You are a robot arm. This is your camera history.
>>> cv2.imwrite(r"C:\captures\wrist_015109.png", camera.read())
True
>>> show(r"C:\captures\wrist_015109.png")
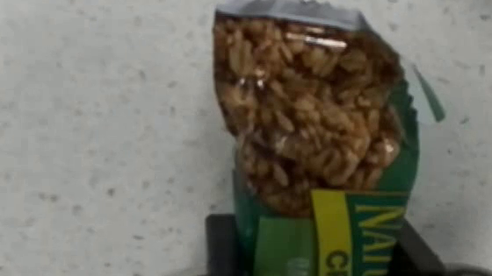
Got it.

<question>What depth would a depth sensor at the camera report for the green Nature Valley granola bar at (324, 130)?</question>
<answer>About 13.4 centimetres</answer>
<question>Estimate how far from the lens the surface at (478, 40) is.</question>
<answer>About 20.4 centimetres</answer>
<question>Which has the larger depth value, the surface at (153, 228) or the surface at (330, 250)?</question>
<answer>The surface at (153, 228)</answer>
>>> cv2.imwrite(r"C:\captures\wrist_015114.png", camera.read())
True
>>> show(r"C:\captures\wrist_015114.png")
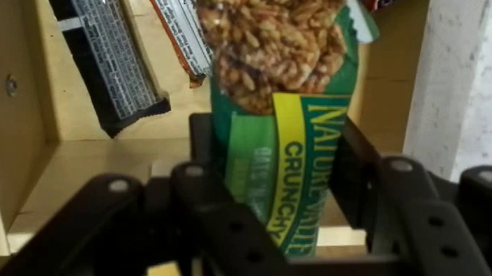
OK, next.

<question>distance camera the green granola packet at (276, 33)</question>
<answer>About 13.4 centimetres</answer>
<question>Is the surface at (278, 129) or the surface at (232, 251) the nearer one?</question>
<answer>The surface at (232, 251)</answer>
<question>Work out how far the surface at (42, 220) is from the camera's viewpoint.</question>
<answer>About 26.6 centimetres</answer>
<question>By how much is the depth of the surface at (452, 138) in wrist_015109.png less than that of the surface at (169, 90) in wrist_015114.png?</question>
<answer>11.0 centimetres</answer>
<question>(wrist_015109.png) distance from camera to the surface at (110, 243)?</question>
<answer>About 19.7 centimetres</answer>
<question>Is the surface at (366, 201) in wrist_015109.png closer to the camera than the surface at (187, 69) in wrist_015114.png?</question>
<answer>Yes</answer>
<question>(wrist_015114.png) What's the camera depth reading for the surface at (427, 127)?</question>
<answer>About 19.5 centimetres</answer>
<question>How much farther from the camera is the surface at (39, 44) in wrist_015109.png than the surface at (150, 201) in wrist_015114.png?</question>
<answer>5.2 centimetres</answer>
